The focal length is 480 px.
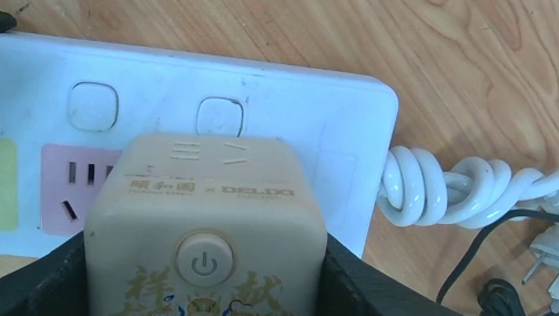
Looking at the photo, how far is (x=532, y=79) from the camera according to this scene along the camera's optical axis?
8.20 inches

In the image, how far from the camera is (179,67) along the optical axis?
15.2 cm

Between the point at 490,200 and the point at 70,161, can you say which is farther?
the point at 490,200

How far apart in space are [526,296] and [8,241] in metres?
0.23

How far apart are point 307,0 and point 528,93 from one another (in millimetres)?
102

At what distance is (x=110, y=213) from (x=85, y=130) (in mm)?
62

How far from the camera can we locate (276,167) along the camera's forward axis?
132 mm

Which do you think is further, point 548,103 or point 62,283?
point 548,103

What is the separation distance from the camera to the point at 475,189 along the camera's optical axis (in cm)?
18.1

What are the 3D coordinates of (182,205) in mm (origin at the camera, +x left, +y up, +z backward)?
(22, -11, -105)

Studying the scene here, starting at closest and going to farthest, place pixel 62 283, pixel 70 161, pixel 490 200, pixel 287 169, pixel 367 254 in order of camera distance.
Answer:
pixel 62 283 < pixel 287 169 < pixel 70 161 < pixel 490 200 < pixel 367 254

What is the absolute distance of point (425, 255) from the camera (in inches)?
8.95

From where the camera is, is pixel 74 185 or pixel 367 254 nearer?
pixel 74 185

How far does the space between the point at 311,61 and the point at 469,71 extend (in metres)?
0.07

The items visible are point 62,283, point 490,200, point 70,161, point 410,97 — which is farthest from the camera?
point 410,97

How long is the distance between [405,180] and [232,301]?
90mm

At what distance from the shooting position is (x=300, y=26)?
0.18 m

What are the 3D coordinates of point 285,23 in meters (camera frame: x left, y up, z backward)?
(-0.002, 0.051, -0.184)

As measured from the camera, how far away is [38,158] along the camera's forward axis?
15.3 cm

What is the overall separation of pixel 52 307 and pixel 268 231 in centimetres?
4.7

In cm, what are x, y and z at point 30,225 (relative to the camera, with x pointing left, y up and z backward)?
(8.8, -2.4, -15.9)

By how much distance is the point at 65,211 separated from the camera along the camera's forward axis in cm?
16.0

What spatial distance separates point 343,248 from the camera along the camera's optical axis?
11.7 centimetres
